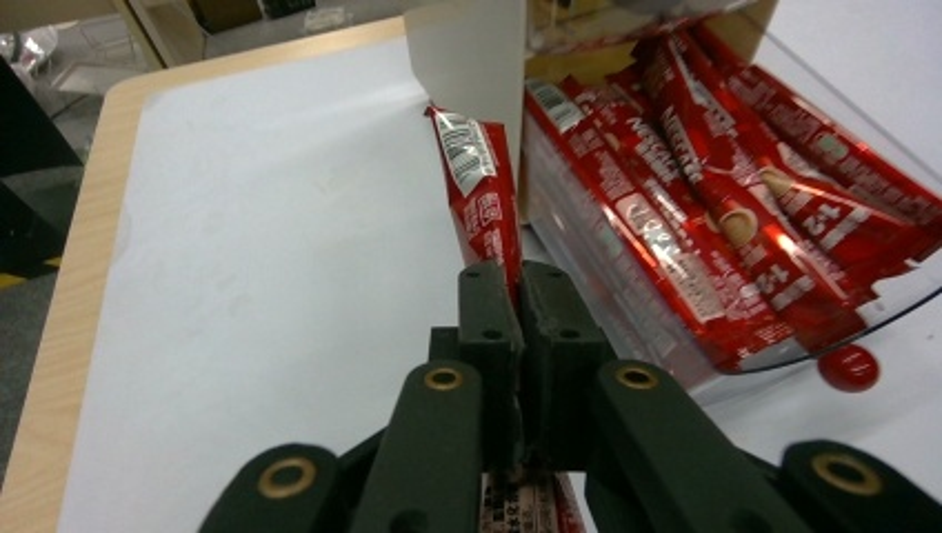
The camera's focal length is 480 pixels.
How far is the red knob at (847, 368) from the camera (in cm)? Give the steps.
Physical size ≈ 1.6 cm
Edge pixels: (847, 345), (847, 391)
Size in the image = 391 - 345 = 46 px
Distance = focal length × physical size / size in the image = 480 × 1.6 / 46 = 16.7 cm
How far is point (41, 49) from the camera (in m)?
1.760
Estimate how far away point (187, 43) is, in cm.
163.0
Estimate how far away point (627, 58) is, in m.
0.245
